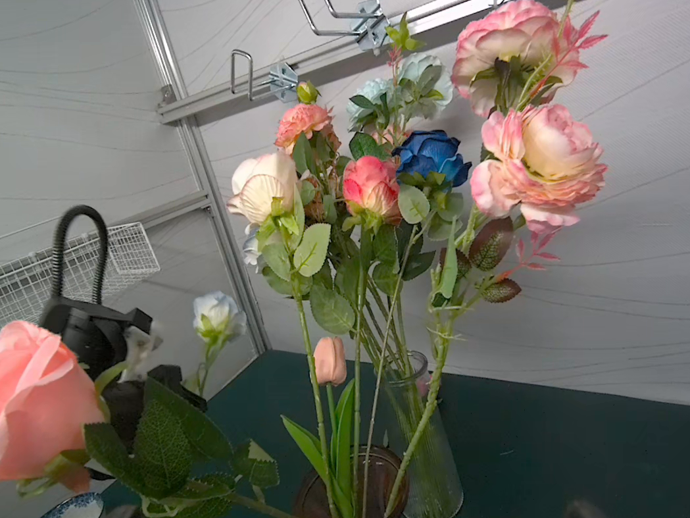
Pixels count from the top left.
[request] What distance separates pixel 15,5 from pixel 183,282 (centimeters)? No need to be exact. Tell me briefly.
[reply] Around 56 cm, point to point.
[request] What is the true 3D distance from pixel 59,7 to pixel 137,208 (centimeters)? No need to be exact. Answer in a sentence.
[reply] They're about 37 cm apart.
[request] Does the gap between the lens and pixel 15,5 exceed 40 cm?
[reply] yes
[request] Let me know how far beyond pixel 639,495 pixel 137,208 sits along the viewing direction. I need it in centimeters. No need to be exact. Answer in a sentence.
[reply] It's 44 cm farther away.
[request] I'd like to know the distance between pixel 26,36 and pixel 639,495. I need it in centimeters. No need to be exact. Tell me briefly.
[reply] Roughly 118 cm in a straight line.
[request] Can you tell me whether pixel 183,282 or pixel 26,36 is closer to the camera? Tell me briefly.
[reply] Pixel 26,36, it seems.
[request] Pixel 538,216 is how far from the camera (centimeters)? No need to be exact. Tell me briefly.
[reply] 25 cm.
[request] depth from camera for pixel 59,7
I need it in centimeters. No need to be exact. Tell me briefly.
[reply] 87 cm.
